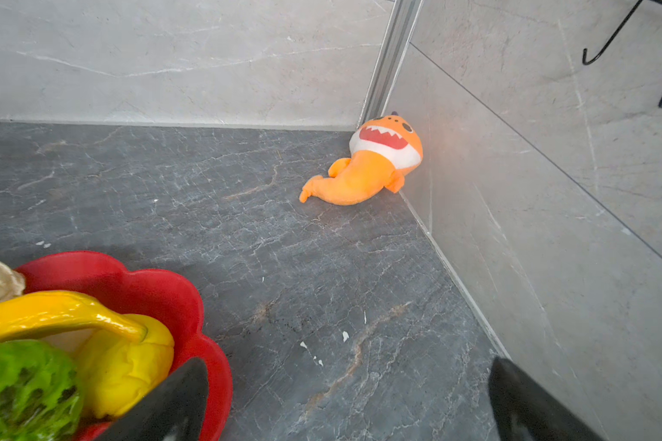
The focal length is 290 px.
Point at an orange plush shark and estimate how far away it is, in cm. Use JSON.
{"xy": [367, 166], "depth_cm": 44.0}
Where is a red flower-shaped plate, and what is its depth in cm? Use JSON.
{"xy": [135, 278], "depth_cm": 26.1}
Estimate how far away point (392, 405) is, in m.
0.293
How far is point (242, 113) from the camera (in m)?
0.535
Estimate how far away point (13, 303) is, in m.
0.184
